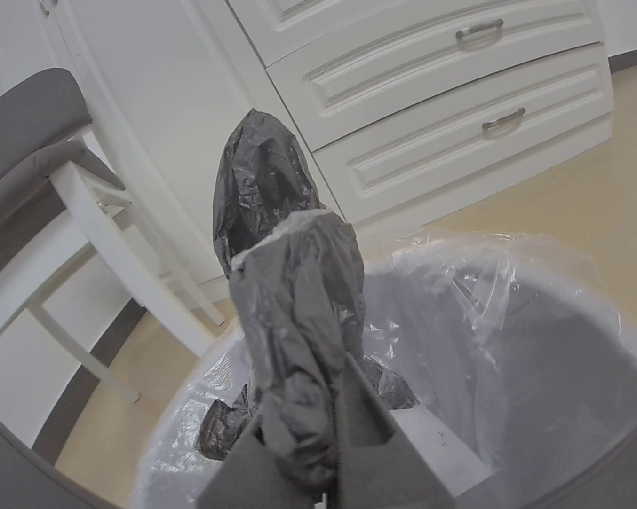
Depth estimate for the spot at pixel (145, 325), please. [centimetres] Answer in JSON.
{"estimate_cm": 85.8}
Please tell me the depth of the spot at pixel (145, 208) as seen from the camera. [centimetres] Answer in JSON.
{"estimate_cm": 54.6}
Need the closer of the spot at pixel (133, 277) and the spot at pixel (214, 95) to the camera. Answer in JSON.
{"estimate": "spot at pixel (133, 277)"}
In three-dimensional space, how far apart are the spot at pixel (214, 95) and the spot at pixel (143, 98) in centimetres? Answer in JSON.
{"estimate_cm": 17.8}
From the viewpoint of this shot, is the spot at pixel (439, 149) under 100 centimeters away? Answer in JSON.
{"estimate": true}
